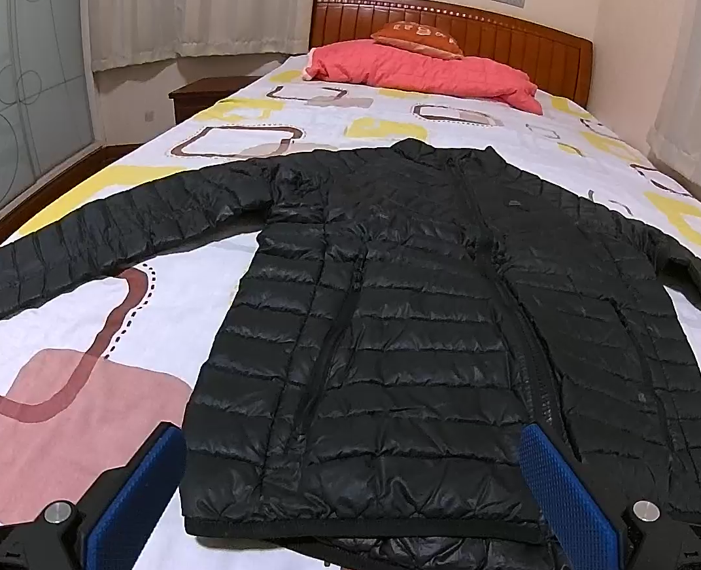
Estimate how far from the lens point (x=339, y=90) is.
About 1203mm

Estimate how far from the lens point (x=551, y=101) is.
About 1482mm

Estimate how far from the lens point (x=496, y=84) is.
About 1251mm

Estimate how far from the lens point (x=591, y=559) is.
About 57mm

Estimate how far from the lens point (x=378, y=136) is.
About 793mm

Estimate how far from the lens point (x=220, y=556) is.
About 188mm

